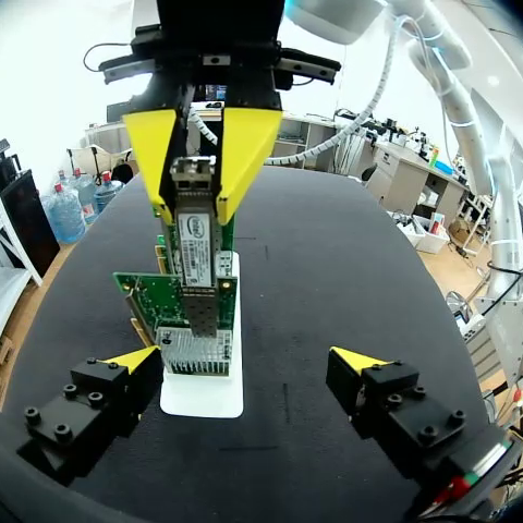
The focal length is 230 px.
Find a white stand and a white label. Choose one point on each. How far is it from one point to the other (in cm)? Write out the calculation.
White stand: at (197, 397), depth ≈ 19.2 cm
White label: at (193, 226), depth ≈ 8.6 cm
Gap in the image plane ≈ 14.4 cm
Depth gap = 19.2 − 8.6 = 10.6 cm
Distance = √(gap in the image plane² + depth gap²) = √(14.4² + 10.6²) = 17.9 cm
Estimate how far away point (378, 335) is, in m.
0.26
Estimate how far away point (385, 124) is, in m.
1.48
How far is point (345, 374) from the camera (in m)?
0.08
